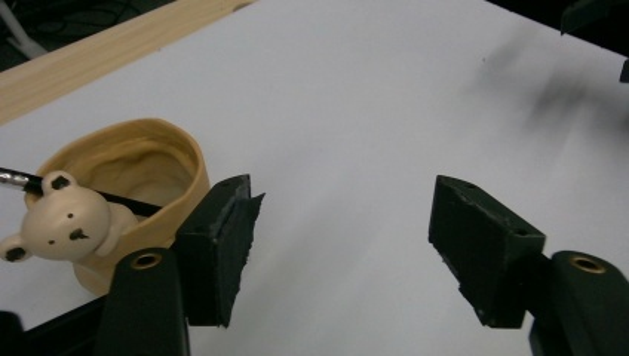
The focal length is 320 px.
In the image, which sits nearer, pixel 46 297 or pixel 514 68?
pixel 46 297

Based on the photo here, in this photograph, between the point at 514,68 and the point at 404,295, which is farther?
the point at 514,68

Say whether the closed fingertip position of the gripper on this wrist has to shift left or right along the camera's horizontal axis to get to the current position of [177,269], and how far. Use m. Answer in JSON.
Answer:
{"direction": "left", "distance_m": 0.037}

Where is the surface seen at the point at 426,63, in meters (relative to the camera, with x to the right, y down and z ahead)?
(0.128, -0.132, 0.368)

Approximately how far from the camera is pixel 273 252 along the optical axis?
0.222m

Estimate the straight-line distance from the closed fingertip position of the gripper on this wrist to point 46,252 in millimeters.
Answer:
107

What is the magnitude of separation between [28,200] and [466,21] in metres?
0.492

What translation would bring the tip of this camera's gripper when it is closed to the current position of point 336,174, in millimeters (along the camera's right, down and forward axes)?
(8, -11, 152)

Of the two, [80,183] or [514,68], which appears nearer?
[80,183]

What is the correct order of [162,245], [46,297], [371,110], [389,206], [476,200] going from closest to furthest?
[476,200] → [162,245] → [46,297] → [389,206] → [371,110]

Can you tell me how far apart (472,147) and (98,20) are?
182.7 cm

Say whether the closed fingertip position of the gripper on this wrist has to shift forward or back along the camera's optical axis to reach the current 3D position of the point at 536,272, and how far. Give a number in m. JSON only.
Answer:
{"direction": "back", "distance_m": 0.044}

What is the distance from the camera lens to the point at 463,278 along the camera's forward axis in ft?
0.275

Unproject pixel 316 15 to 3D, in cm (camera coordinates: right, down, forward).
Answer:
(0.2, -20.3, 39.9)

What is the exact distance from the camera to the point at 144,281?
60 mm

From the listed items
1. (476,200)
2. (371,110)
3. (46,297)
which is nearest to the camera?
(476,200)

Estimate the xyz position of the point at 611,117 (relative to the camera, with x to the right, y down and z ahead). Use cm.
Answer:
(32.2, -6.6, 34.7)

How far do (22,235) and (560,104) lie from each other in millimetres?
454

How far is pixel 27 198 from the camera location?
0.140m

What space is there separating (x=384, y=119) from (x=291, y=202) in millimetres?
130

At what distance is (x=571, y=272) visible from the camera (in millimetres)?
62

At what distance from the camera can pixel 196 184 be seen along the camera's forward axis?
0.157 meters

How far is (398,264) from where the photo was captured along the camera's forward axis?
0.227m

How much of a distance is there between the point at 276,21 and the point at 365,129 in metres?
0.190

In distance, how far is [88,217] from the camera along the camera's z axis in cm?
11.9

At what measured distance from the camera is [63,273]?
0.199m

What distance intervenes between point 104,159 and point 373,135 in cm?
20.9
